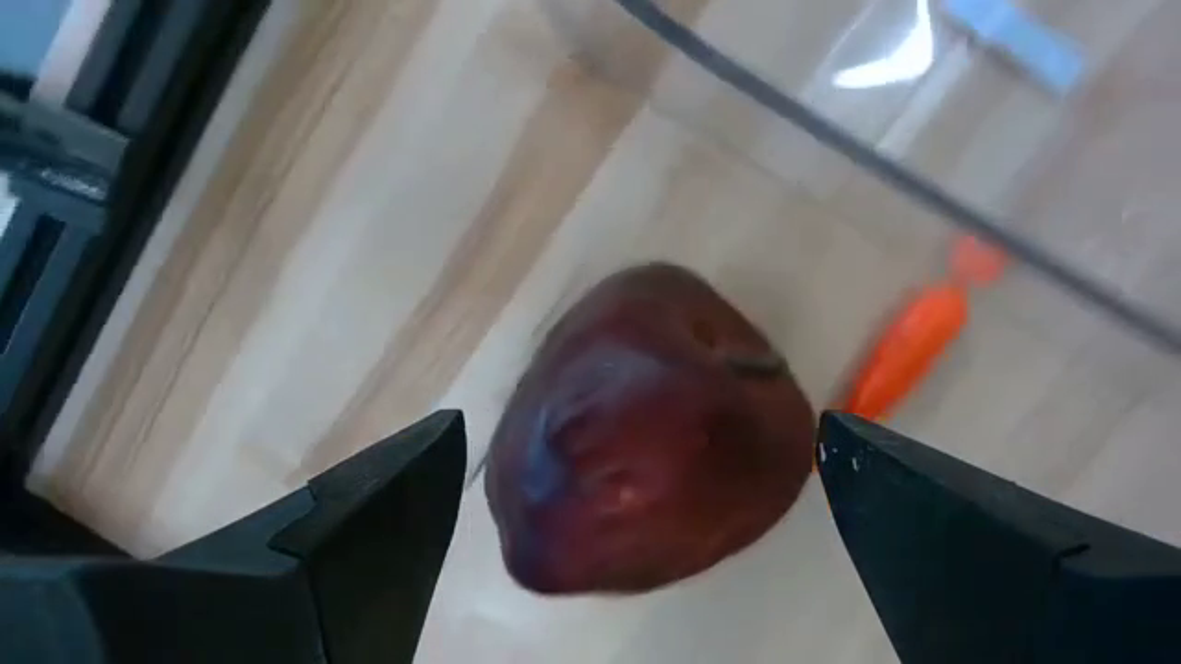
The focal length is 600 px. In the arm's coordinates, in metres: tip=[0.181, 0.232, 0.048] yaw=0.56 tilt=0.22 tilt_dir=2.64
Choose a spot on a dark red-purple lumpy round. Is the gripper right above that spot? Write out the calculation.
Dark red-purple lumpy round: pixel (644, 434)
Going straight down, the gripper lands at: (649, 440)
Gap right in the image ≈ 0.000 m
Gap up in the image ≈ 0.004 m
Image right, in the arm's axes = (cos(yaw), sin(yaw)) = (cos(0.56), sin(0.56)) = (0.847, 0.531)
Image up, in the arm's axes = (-sin(yaw), cos(yaw)) = (-0.531, 0.847)
Move = gap right · image right + gap up · image up = 0.000 · (0.847, 0.531) + 0.004 · (-0.531, 0.847) = (-0.002, 0.003) m
Target = tip + move = (0.181, 0.232) + (-0.002, 0.003) = (0.179, 0.235) m
Length of the move = √((-0.002)² + 0.003²) = 0.004 m
Lined up (within 0.02 m)? 0.004 < 0.02, so yes
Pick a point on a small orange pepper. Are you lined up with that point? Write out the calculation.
Small orange pepper: pixel (908, 351)
Going straight down, the gripper lands at: (649, 440)
Gap right in the image ≈ 0.066 m
Gap up in the image ≈ 0.008 m
Image right, in the arm's axes = (cos(yaw), sin(yaw)) = (cos(0.56), sin(0.56)) = (0.847, 0.531)
Image up, in the arm's axes = (-sin(yaw), cos(yaw)) = (-0.531, 0.847)
Move = gap right · image right + gap up · image up = 0.066 · (0.847, 0.531) + 0.008 · (-0.531, 0.847) = (0.052, 0.042) m
Target = tip + move = (0.181, 0.232) + (0.052, 0.042) = (0.233, 0.274) m
Length of the move = √(0.052² + 0.042²) = 0.067 m
Lined up (within 0.02 m)? 0.067 ≥ 0.02, so no
